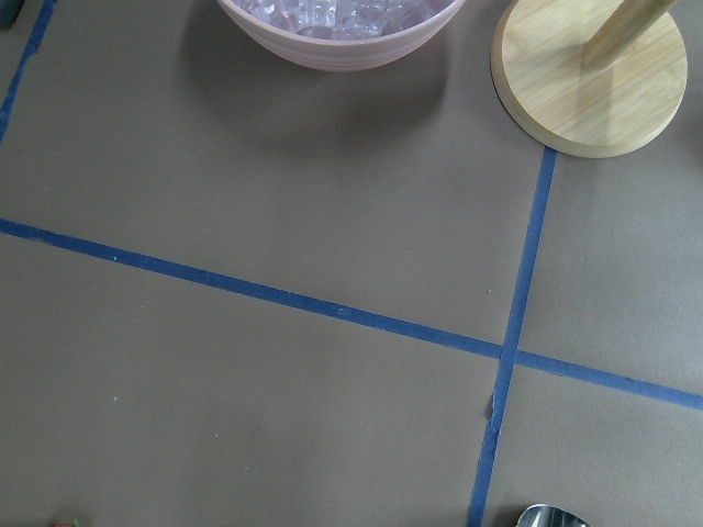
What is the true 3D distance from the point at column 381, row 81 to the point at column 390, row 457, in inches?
About 10.7 inches
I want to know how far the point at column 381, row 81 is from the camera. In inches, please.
About 15.1 inches
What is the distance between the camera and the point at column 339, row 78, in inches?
About 15.1 inches
